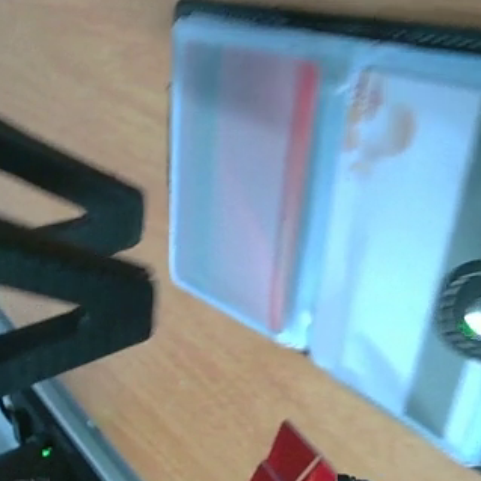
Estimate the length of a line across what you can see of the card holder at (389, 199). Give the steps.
Real size ≈ 9.8 cm
Opposite edges: (399, 418), (438, 28)
Apparent size = √((438 - 399)² + (418 - 28)²) = 392 px
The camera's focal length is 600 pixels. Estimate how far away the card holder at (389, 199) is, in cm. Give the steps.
Depth = focal length × real size / apparent size = 600 × 9.8 / 392 = 15.0 cm
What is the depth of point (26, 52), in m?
0.327
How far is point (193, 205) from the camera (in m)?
0.208
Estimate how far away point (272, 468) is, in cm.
23.8
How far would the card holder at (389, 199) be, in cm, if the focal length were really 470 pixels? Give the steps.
Depth = focal length × real size / apparent size = 470 × 9.8 / 392 = 11.8 cm
